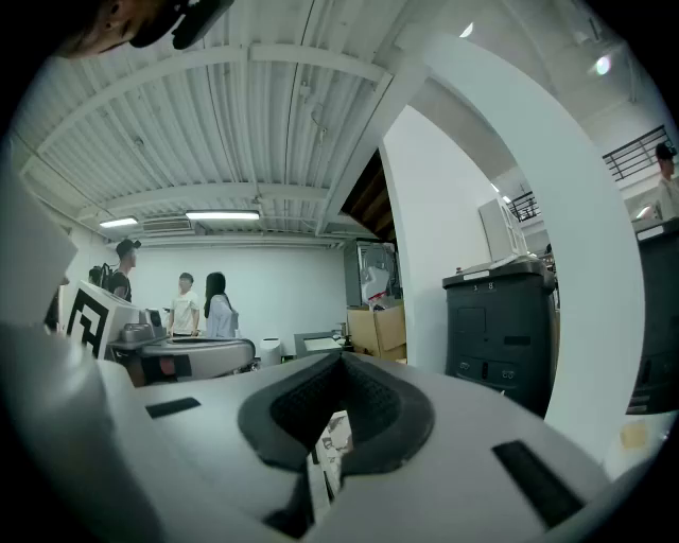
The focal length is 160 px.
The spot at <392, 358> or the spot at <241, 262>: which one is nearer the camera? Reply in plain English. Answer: In the comparison between the spot at <392, 358> and the spot at <241, 262>, the closer to the camera is the spot at <392, 358>.
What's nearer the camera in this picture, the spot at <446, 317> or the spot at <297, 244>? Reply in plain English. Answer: Depth-wise, of the spot at <446, 317> and the spot at <297, 244>, the nearer is the spot at <446, 317>.
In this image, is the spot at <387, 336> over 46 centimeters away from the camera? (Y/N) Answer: Y.
